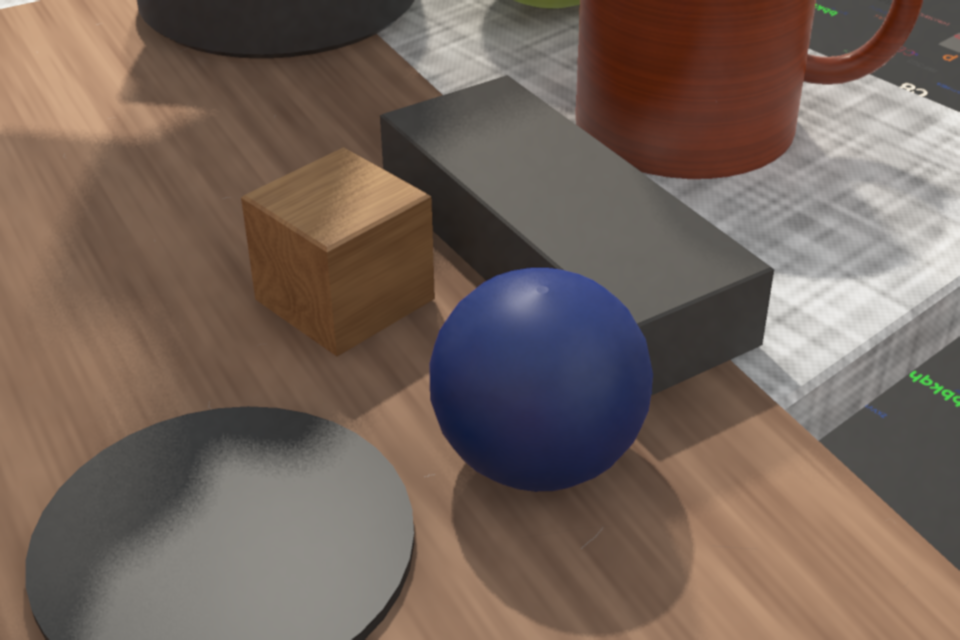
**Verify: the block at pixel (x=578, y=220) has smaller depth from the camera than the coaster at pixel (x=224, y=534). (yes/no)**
no

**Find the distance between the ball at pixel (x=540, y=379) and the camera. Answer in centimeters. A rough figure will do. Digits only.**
31

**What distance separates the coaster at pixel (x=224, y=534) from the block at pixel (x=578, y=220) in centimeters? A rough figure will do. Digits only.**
14

